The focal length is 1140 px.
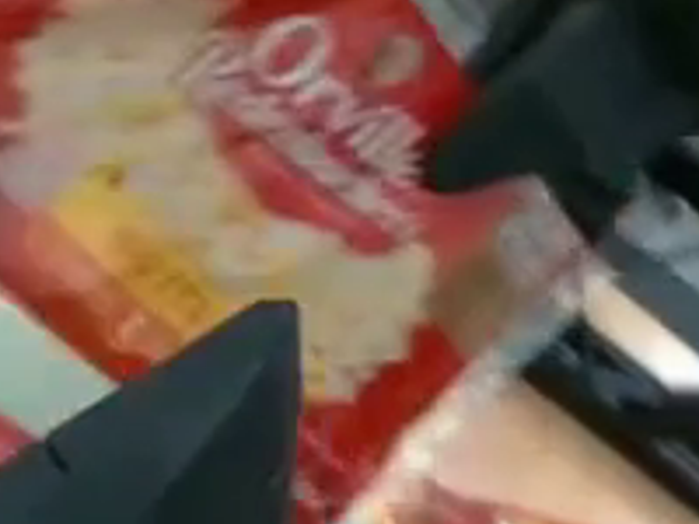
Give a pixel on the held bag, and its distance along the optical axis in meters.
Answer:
[176, 134], 0.236 meters

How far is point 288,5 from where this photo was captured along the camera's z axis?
237 mm

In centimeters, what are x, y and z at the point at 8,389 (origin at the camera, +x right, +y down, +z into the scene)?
(-10.4, 3.8, 36.3)

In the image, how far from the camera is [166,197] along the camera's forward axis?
0.784 feet

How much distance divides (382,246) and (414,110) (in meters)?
0.03

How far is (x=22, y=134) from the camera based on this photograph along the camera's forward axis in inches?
8.77

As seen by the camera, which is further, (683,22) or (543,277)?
(543,277)

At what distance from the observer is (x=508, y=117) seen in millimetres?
257

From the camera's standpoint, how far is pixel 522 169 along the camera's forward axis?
0.26 meters

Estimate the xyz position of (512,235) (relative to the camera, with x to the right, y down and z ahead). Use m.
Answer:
(0.040, -0.007, 0.277)

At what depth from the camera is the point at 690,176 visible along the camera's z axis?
38.10 inches

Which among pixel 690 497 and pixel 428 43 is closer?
pixel 428 43

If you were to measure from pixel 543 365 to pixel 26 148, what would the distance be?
0.48 metres

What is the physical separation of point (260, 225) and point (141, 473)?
0.18 metres

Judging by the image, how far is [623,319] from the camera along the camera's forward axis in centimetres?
77.0

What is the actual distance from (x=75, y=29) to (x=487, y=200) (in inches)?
4.11

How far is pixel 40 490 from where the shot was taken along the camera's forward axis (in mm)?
71

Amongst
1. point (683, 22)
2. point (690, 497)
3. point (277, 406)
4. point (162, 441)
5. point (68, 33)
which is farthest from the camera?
point (690, 497)
